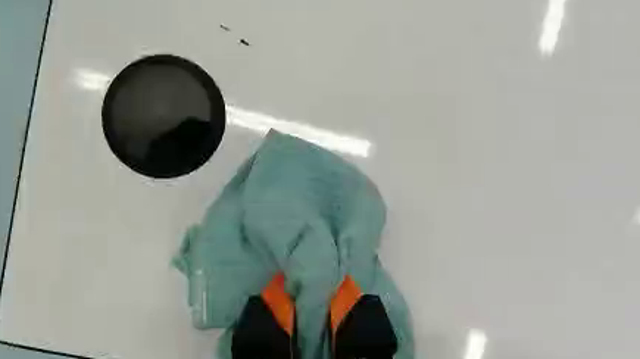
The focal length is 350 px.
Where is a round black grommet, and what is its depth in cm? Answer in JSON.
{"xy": [164, 106], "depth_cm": 25.9}
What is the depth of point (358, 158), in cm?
26.2
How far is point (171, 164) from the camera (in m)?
0.26
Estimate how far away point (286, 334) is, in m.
0.14
